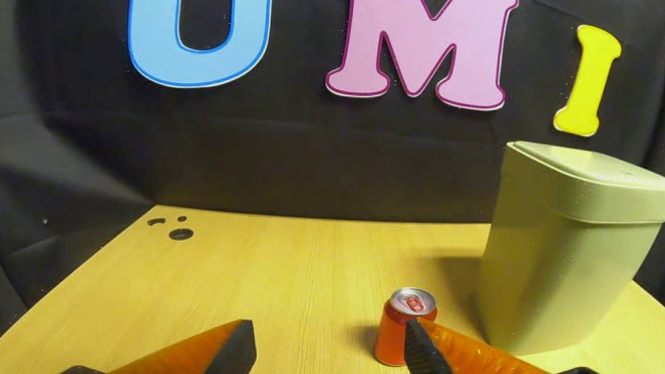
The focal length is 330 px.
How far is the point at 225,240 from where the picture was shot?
607 mm

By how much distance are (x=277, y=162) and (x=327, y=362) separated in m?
0.44

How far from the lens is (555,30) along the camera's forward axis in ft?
1.46

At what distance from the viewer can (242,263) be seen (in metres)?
0.54

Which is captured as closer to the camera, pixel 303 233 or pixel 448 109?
pixel 448 109

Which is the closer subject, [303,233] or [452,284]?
[452,284]

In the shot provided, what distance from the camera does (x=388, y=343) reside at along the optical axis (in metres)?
0.31

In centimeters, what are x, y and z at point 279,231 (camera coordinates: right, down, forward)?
(-11.2, 10.6, 66.6)

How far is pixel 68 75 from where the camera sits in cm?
50.3

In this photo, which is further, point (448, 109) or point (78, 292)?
point (448, 109)

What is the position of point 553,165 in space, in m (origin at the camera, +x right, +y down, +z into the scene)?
(0.206, -0.021, 0.249)

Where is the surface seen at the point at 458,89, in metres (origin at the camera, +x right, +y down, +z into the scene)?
(0.238, -0.206, 0.545)

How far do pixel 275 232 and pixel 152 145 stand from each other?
342 millimetres

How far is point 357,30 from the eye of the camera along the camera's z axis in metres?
0.51

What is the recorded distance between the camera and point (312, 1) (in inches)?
18.96

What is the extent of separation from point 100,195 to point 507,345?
0.87 metres

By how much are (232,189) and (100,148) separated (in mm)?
343

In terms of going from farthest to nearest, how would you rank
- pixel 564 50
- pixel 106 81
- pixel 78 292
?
pixel 106 81 → pixel 564 50 → pixel 78 292

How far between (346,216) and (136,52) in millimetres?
596

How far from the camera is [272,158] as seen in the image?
0.63 m

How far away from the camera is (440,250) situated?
0.61 meters

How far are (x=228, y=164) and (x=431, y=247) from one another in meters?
0.46

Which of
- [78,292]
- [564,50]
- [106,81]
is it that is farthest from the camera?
[106,81]
